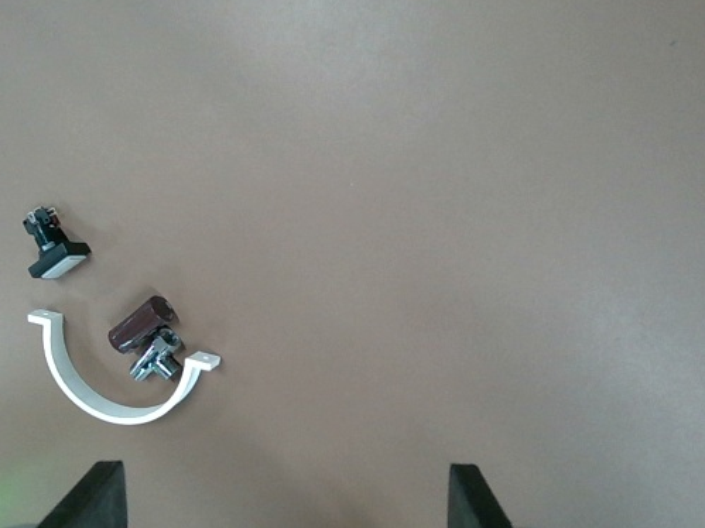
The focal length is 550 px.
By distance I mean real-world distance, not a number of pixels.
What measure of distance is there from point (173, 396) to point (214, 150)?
9.24 inches

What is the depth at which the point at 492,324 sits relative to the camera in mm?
482

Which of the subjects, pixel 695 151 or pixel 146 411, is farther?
pixel 146 411

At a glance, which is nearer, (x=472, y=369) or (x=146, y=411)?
(x=472, y=369)

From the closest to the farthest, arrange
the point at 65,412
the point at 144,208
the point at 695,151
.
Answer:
the point at 695,151 < the point at 144,208 < the point at 65,412

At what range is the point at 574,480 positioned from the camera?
0.494m

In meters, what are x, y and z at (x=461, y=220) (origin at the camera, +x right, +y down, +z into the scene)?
(0.091, -0.036, 0.471)

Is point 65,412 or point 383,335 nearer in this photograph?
point 383,335

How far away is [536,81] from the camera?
1.463 ft

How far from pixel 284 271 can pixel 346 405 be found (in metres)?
0.140

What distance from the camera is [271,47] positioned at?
469 mm

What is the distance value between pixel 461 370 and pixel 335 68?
28.4 centimetres

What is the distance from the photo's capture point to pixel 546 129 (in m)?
0.451

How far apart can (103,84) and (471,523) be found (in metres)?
0.503

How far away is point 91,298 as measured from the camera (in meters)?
0.533

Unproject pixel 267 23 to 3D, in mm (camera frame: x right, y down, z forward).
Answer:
(-72, -204, 467)

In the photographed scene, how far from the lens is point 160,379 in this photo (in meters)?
0.535

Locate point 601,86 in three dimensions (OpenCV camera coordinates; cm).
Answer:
(19.2, -13.7, 44.0)

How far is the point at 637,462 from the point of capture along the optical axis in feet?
1.587

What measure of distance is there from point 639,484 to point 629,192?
0.257m

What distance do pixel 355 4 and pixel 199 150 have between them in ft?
0.595

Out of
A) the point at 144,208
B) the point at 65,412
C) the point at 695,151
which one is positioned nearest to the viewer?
the point at 695,151

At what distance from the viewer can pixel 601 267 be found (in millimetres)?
462
